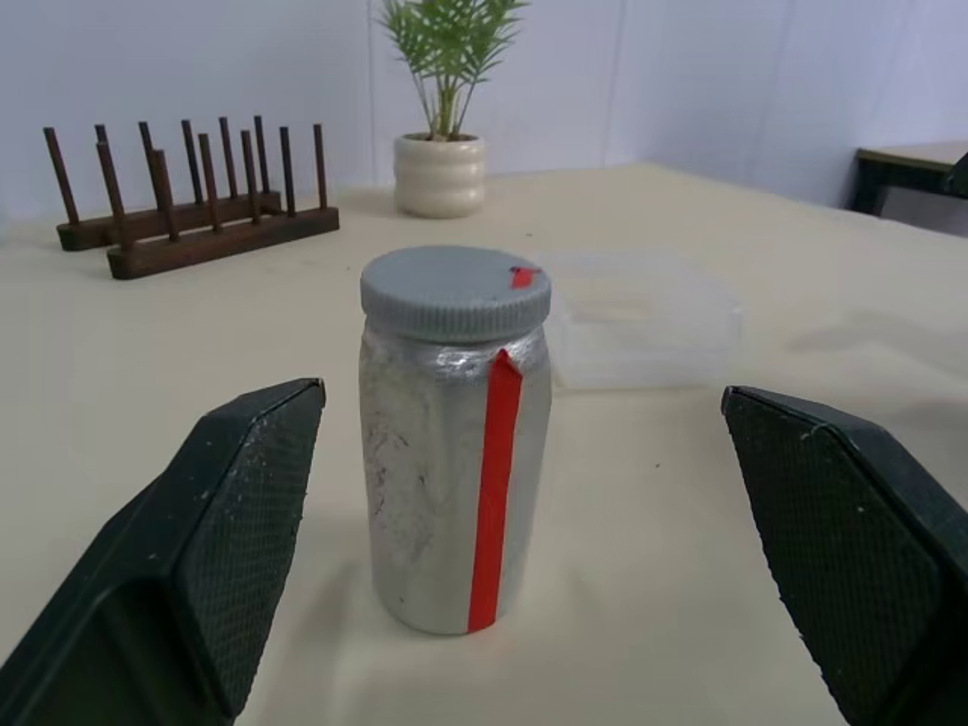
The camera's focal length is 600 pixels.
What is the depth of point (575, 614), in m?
0.176
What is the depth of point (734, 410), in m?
0.100
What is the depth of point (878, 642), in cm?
6.6
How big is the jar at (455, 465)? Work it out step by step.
Actual size ≈ 10.7 cm
Endpoints: (455, 247), (455, 634)
Apparent size = 634 − 247 = 387 px
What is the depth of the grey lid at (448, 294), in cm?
13.7
